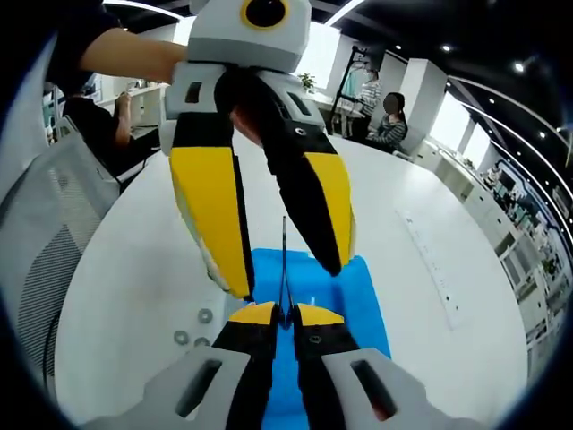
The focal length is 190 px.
Question: What distance is the spot at 207,92 from the camera at in centimetres?
Answer: 6.6

Question: Estimate the camera's range to the spot at 386,335. (Unit: centimetres)
Answer: 12.7

Question: Depth estimate for the spot at 369,279, please. (Unit: centimetres)
Answer: 17.2

